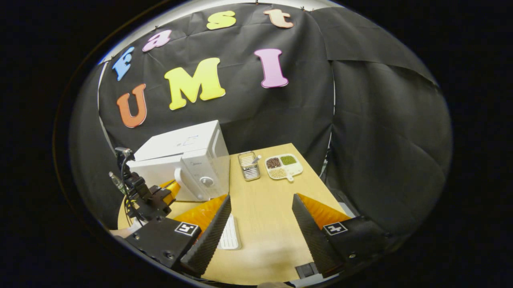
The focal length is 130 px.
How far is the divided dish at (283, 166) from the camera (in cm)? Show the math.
Physical size: about 16.3 cm
Edges: (267, 171), (302, 165)
Size in the image = sqrt((302 - 267)^2 + (171 - 165)^2) = 36 px
Depth = focal length * physical size / size in the image = 130 * 16.3 / 36 = 58.9 cm
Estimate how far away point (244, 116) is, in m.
0.743
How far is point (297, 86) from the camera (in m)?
0.686
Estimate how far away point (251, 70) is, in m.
0.614
